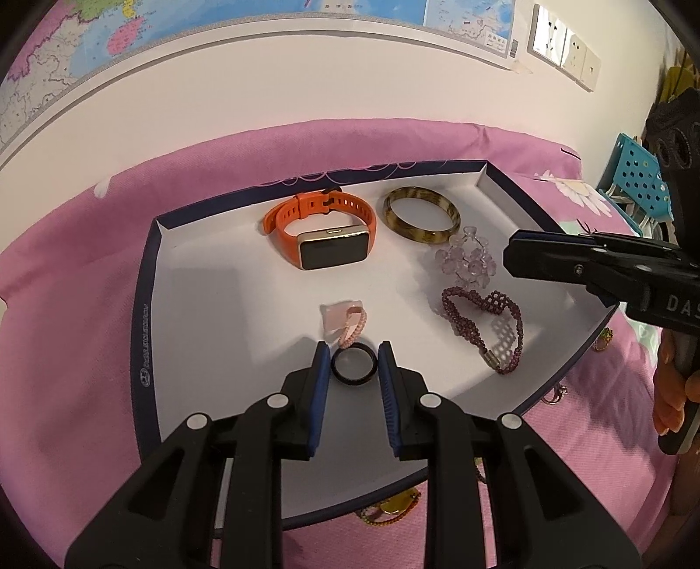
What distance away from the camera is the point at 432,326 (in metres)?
0.146

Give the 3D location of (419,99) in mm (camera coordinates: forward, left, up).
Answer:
(242, -74, 203)

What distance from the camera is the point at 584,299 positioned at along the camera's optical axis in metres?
0.161

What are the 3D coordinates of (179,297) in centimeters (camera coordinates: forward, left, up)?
(14.2, 10.8, -0.9)

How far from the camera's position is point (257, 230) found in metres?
0.180

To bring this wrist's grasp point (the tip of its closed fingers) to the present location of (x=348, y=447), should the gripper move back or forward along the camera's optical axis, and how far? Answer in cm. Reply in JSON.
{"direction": "back", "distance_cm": 2.6}

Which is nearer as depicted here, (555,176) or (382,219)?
(382,219)

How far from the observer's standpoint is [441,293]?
0.526ft

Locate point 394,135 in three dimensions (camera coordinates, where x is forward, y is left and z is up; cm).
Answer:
(24.7, -4.4, 15.1)

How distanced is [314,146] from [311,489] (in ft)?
0.840

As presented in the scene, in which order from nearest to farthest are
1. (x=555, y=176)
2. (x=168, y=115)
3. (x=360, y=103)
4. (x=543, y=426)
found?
(x=543, y=426) → (x=168, y=115) → (x=360, y=103) → (x=555, y=176)

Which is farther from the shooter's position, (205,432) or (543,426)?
(543,426)

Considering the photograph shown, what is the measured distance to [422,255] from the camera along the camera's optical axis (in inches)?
7.02

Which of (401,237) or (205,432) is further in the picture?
(401,237)

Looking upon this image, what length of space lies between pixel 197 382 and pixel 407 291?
0.421 ft

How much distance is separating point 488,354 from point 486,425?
0.235 ft

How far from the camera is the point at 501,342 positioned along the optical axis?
14.1 centimetres

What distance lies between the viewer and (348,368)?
12.7 centimetres

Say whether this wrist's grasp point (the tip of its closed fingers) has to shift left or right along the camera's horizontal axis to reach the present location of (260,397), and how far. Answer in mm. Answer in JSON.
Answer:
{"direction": "left", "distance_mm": 44}

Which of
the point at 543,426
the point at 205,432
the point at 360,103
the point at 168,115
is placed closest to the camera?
the point at 205,432

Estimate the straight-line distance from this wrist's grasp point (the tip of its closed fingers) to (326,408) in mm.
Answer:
31

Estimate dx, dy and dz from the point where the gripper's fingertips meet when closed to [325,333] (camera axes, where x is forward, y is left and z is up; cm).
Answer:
(0.7, 1.4, 0.8)

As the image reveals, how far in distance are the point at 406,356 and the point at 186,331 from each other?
12.2 cm

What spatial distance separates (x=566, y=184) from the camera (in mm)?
315

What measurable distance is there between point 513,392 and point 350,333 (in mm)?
98

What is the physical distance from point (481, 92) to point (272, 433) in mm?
387

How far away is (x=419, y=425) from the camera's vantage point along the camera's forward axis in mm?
71
